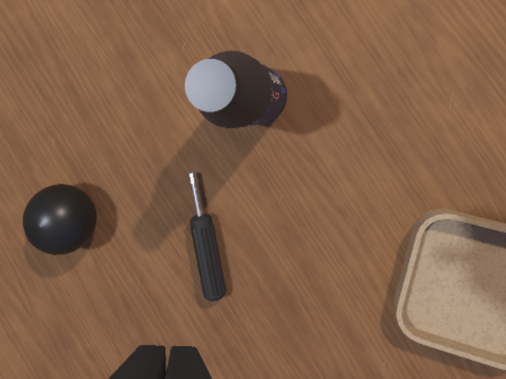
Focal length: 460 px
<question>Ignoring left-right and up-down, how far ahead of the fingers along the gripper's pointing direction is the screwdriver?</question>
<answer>28.1 cm</answer>
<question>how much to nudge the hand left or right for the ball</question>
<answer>14.0 cm left</answer>
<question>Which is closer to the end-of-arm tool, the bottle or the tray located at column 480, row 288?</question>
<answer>the bottle</answer>
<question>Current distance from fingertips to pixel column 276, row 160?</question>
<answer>33.9 cm</answer>
